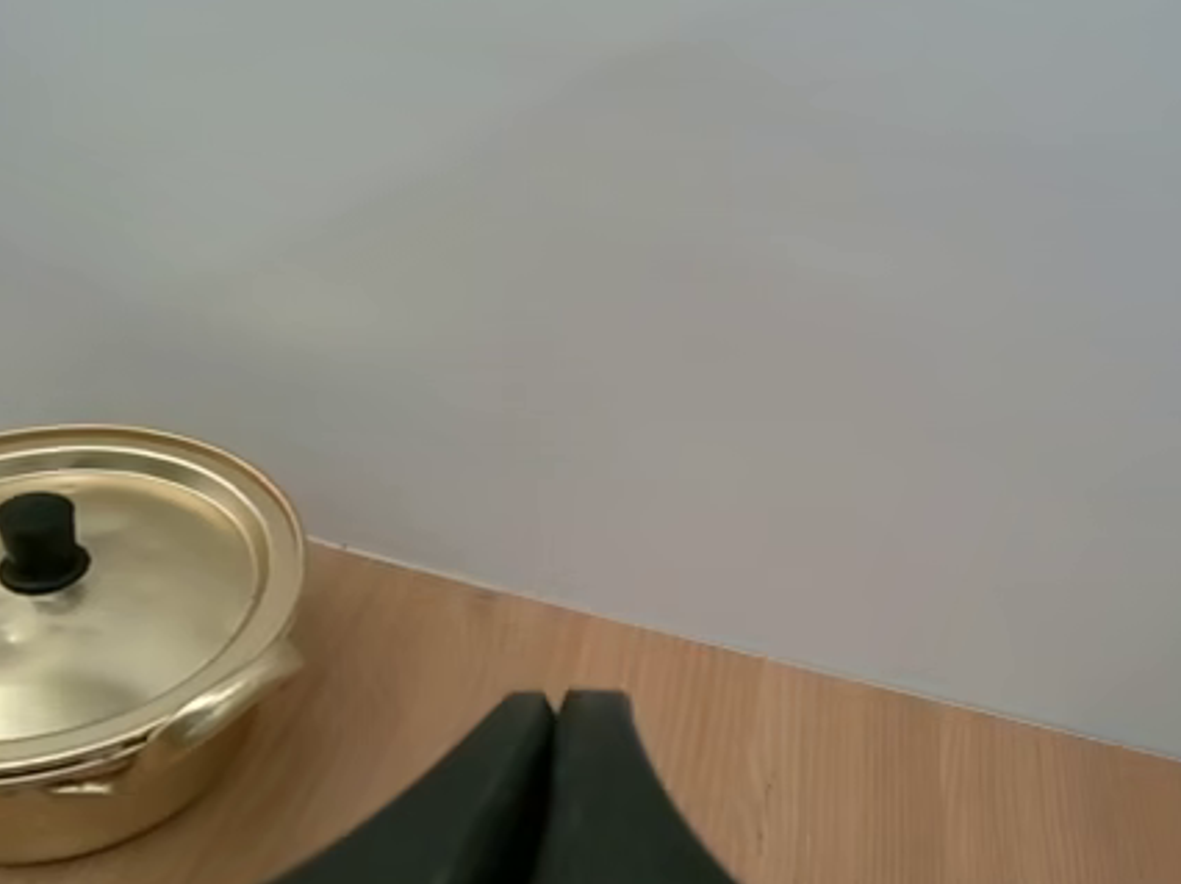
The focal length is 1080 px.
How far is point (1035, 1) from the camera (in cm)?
32.9
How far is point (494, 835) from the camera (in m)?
0.082
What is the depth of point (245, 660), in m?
0.325
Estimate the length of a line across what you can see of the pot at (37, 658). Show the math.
Physical size: about 16.2 cm
Edges: (16, 862), (65, 427)
Apparent size = sqrt((65 - 16)^2 + (862 - 427)^2) = 438 px
